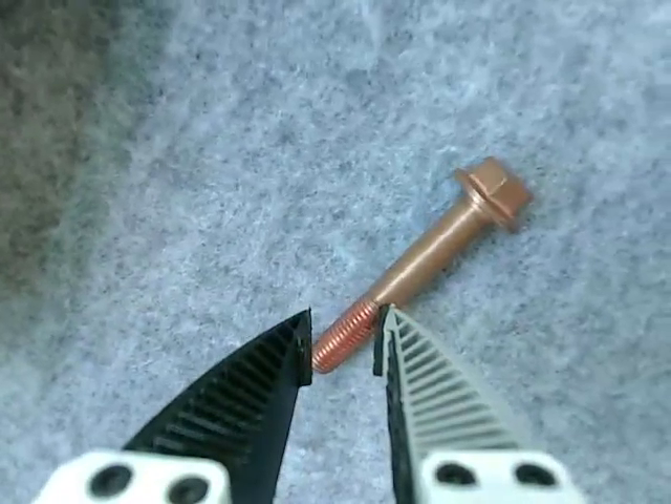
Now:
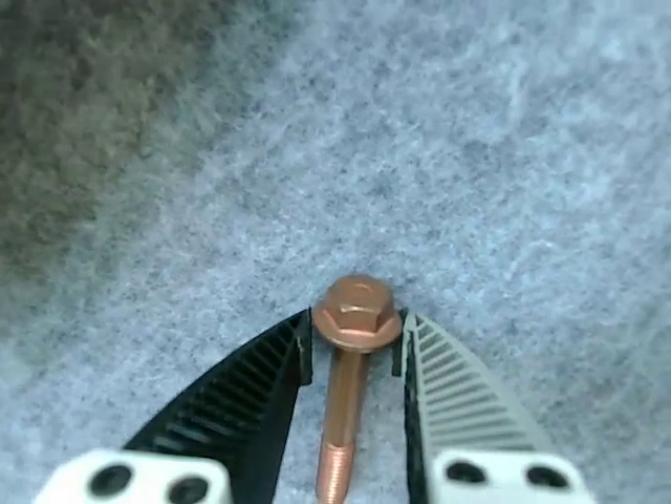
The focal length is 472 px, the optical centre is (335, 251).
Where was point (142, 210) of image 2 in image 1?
[94, 208]
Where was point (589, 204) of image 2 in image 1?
[477, 99]
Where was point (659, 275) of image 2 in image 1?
[573, 153]
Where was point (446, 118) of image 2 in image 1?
[320, 56]
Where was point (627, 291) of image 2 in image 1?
[547, 177]
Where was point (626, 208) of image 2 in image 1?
[514, 95]
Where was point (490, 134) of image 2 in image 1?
[364, 61]
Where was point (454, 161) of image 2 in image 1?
[341, 93]
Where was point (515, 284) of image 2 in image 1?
[437, 194]
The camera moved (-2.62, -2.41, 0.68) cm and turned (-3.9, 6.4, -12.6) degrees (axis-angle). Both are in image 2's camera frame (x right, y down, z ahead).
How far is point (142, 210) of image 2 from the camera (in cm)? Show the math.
Same point in image 1: (94, 208)
Lens distortion: small
Corrected for the turn = (94, 208) rotated by (3.9, -6.4, 12.6) degrees = (40, 110)
Shift in x = 40 − 142 = -102 px
Pixels from centre = 40 − 335 = -295 px
Depth = (focal length × move right − pixels from centre × move ahead) ÷ shift = (472 × (-2.62) − (-295) × 0.68) ÷ (-102) = (-1236.64 − (-200.6)) ÷ (-102) = -1036.04 ÷ (-102) = 10.2 cm
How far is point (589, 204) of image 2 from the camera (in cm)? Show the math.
Same point in image 1: (477, 99)
Lens distortion: small
Corrected for the turn = (477, 99) rotated by (3.9, -6.4, 12.6) degrees = (457, 97)
Shift in x = 457 − 589 = -132 px
Pixels from centre = 457 − 335 = 122 px
Depth = (focal length × move right − pixels from centre × move ahead) ÷ shift = (472 × (-2.62) − 122 × 0.68) ÷ (-132) = (-1236.64 − 82.96) ÷ (-132) = -1319.6 ÷ (-132) = 10.0 cm
